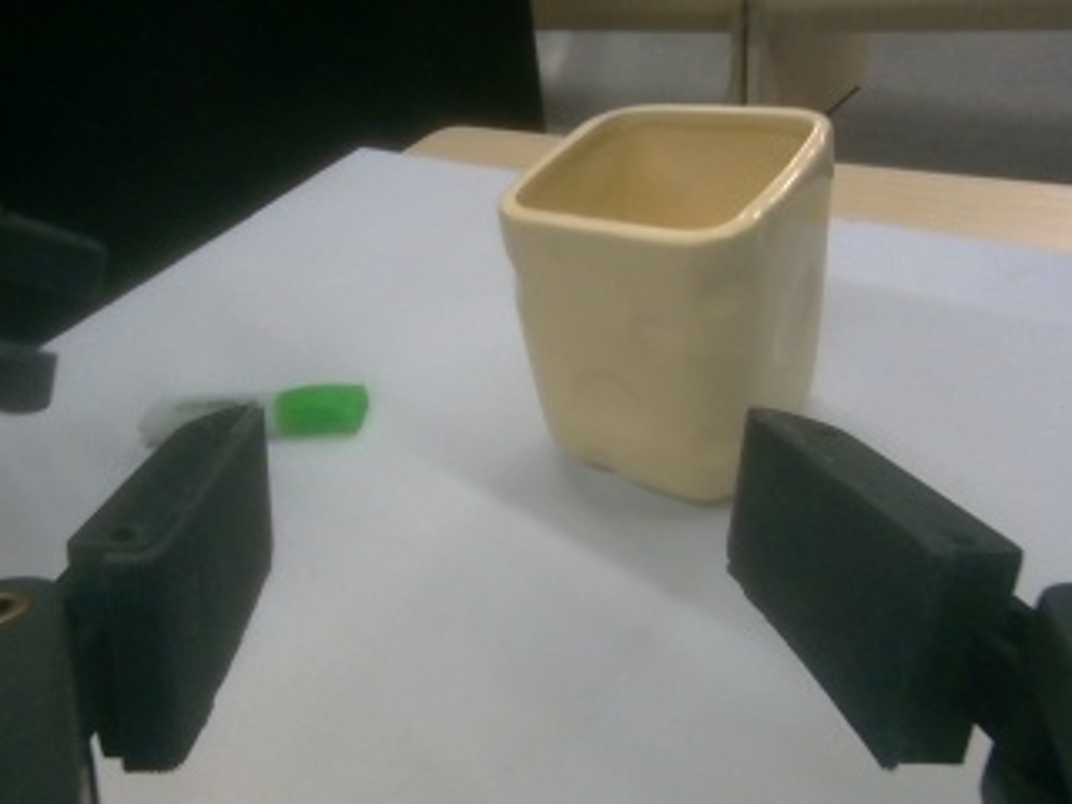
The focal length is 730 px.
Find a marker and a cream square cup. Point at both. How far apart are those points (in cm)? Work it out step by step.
Marker: pixel (309, 410), depth ≈ 34.4 cm
Cream square cup: pixel (664, 376), depth ≈ 22.2 cm
Gap across the image ≈ 12.9 cm
Depth gap = 34.4 − 22.2 = 12.2 cm
Straight-line distance = √(gap across the image² + depth gap²) = √(12.9² + 12.2²) = 17.8 cm
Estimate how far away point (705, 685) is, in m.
0.21
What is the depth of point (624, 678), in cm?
22.2
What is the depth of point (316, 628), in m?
0.26
